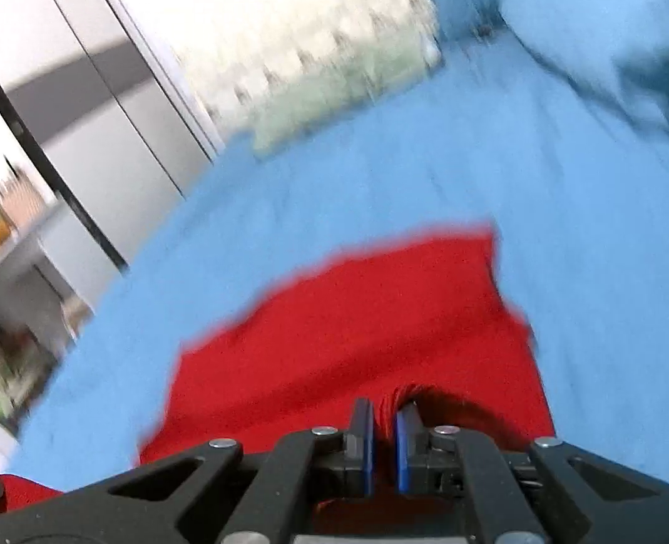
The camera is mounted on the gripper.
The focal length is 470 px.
(1) what is the distance from camera to point (x=324, y=27) minus the distance to point (x=219, y=213)
Roughly is fine.
Solution: About 42 cm.
(2) At which pixel can you see a wardrobe, and how far away, in centimeters?
Solution: (x=81, y=70), 137 cm
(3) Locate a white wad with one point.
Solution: Not in this picture.
